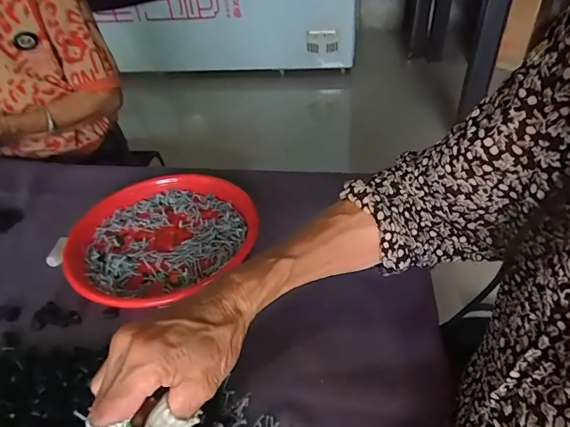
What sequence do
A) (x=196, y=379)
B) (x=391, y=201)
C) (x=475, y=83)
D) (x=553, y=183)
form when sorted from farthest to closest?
1. (x=475, y=83)
2. (x=391, y=201)
3. (x=553, y=183)
4. (x=196, y=379)

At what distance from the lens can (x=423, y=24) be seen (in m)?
2.002

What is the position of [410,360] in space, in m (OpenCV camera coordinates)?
(0.122, 0.142, 0.390)

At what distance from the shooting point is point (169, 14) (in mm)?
1934

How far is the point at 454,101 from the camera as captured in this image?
2325mm

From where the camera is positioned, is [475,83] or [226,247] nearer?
[226,247]

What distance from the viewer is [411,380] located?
38.1 centimetres

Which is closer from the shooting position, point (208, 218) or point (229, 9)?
point (208, 218)

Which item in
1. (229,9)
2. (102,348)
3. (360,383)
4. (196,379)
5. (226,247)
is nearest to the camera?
(196,379)

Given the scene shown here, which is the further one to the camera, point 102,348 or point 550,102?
point 102,348

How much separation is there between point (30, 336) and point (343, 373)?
33.4 cm

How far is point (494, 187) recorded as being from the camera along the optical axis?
298 mm

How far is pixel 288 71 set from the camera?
88.06 inches

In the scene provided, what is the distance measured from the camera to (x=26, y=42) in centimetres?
67.5

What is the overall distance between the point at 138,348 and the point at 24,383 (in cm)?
24.1

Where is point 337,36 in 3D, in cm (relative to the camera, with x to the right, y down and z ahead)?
(25.1, -84.0, 191.6)

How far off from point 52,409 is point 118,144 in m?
0.660

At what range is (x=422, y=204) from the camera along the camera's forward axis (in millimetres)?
346

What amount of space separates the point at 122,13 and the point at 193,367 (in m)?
1.909

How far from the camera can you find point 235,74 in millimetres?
2314

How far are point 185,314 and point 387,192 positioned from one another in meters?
0.201

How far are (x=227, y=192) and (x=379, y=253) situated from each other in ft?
0.964

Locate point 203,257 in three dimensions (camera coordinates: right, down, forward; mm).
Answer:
(-102, 56, 504)
